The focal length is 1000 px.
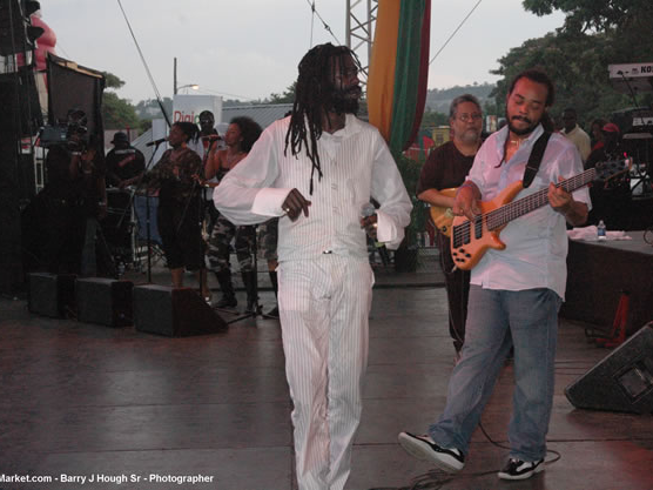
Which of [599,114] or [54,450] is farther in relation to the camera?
[599,114]

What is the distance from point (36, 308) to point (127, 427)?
5.47 meters

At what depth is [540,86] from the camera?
4747mm

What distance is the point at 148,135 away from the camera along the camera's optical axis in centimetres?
2775

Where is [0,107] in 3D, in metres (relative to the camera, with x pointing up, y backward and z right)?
(1.76, -12.77, -4.18)

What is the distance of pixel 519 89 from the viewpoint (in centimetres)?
477

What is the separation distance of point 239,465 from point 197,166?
570 cm

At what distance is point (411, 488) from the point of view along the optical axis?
4.61 metres

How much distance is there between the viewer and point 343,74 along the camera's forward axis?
4111mm

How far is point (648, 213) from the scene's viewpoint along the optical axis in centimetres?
1297

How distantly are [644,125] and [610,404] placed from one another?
2522mm

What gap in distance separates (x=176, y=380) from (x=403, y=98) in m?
5.00

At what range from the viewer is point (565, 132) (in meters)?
14.3

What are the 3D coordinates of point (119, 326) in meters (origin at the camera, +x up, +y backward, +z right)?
(-0.80, -9.89, -2.06)

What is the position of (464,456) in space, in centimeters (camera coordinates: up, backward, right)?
(-102, -481, 66)

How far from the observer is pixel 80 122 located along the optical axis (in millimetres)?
12299

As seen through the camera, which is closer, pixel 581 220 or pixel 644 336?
pixel 581 220

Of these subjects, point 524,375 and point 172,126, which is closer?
point 524,375

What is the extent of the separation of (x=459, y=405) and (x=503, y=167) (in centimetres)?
118

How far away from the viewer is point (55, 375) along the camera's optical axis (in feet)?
24.7

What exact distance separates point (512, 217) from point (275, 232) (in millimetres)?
1124

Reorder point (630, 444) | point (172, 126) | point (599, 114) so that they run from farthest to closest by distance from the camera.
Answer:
point (599, 114)
point (172, 126)
point (630, 444)

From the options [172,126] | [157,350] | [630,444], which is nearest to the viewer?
[630,444]
